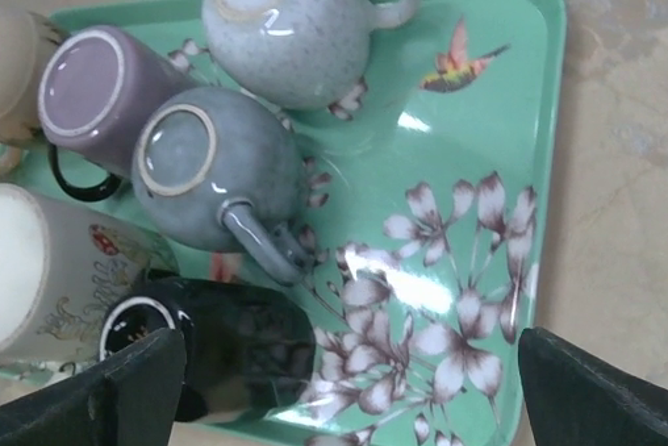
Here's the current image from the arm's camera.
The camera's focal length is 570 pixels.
(1) In the camera image, which way does the gripper travel when it goes straight from the black mug at (246,329) over to the cream mug at (37,261): left or right?
Solution: left
(2) I want to add a text label beside the lilac mug at (107,83) on its side away from the gripper. Should it go to the left or right of the lilac mug at (107,83)?
Solution: left
(3) To widen the gap between the cream mug at (37,261) and the black mug at (246,329) by moving only the black mug at (246,329), should it be shoved left or right in the image?
Solution: right
